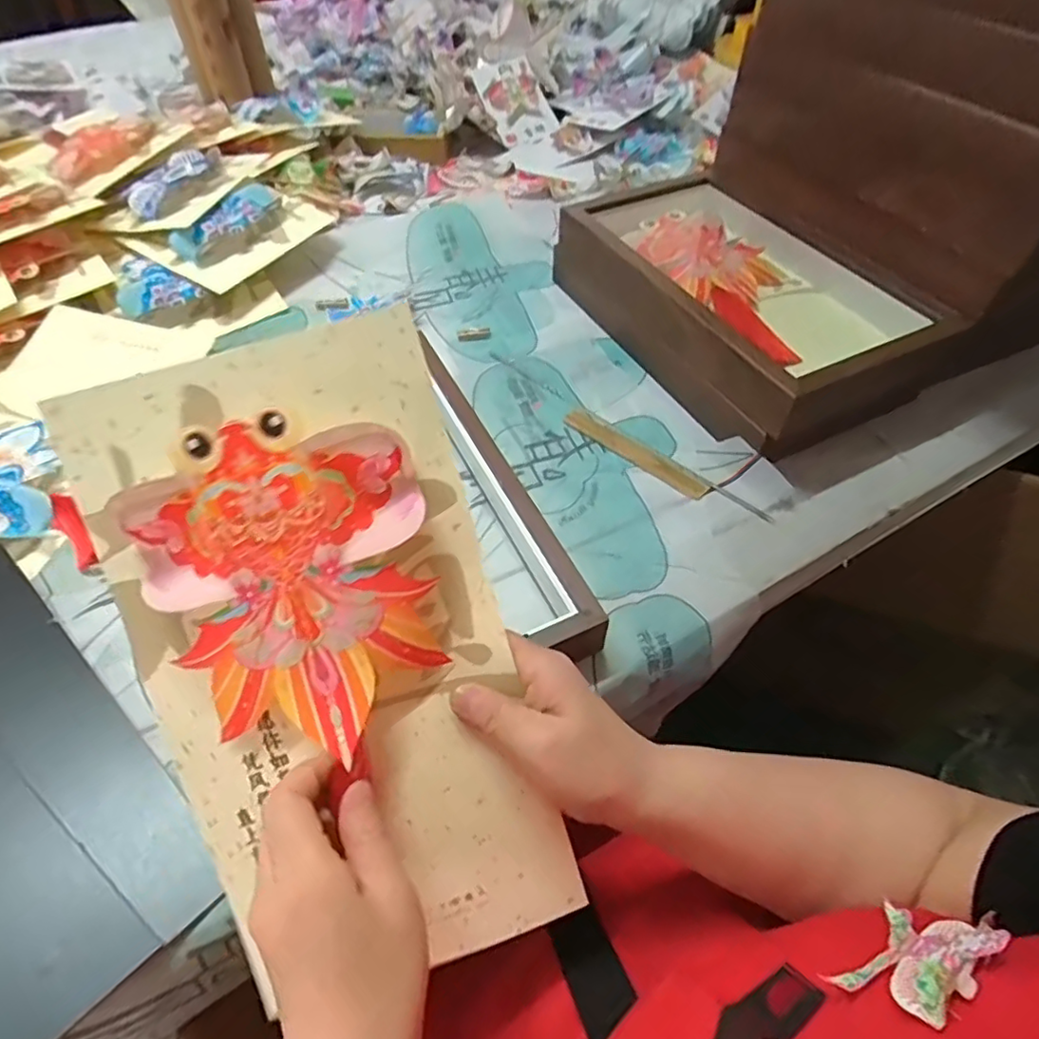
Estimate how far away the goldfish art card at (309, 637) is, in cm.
29.1
